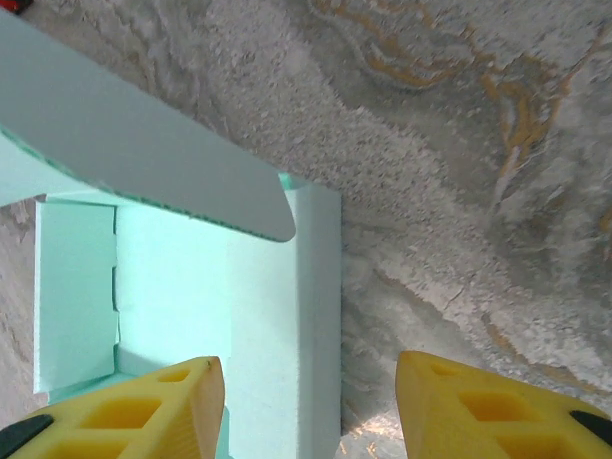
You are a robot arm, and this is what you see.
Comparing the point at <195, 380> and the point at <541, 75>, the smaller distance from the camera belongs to the point at <195, 380>.
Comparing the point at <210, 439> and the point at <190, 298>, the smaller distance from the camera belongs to the point at <210, 439>.
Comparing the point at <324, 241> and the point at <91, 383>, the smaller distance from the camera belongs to the point at <324, 241>.
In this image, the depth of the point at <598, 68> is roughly 117 mm.
